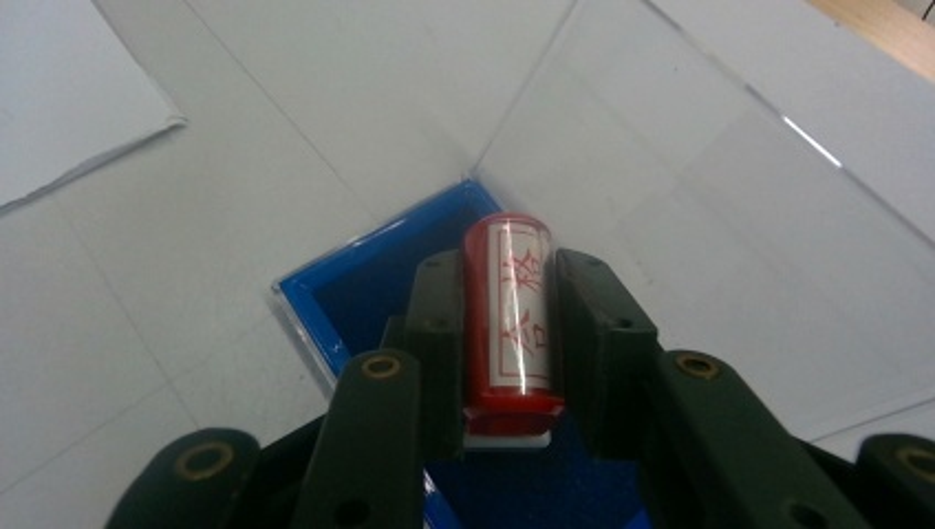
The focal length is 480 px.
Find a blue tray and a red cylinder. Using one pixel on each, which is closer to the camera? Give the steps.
Blue tray: pixel (541, 490), depth ≈ 14.4 cm
Red cylinder: pixel (514, 402), depth ≈ 8.3 cm
Comparison: 8.3 < 14.4
Closer to the camera: red cylinder
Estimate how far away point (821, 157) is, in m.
0.238
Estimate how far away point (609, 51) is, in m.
0.252
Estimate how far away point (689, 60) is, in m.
0.256
